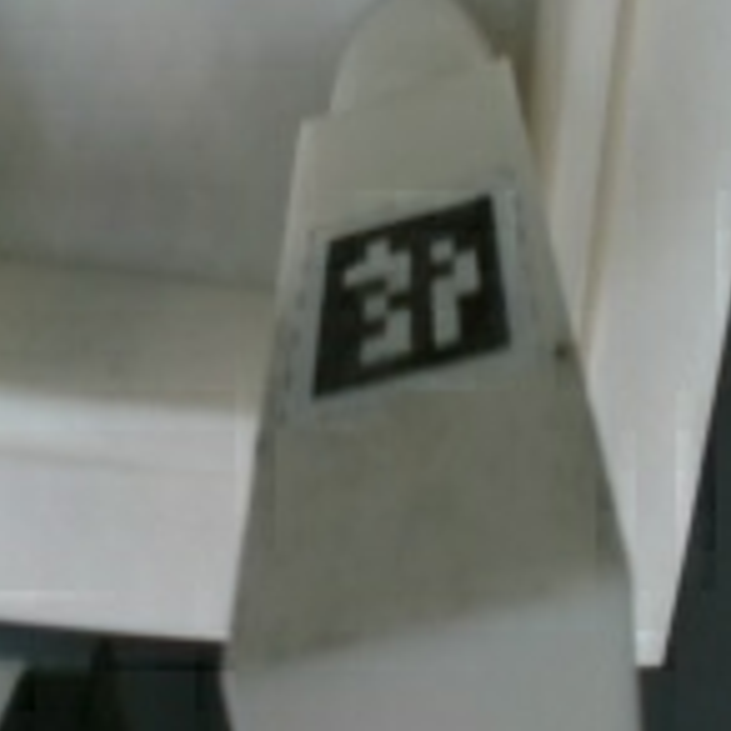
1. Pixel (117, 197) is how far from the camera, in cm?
14.7 cm
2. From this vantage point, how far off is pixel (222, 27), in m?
0.137 m
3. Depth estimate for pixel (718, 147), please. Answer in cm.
11.3 cm
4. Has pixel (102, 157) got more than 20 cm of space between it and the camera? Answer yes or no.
no
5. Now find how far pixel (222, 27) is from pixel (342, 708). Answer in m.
0.093 m
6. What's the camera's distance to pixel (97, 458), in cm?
13.3 cm
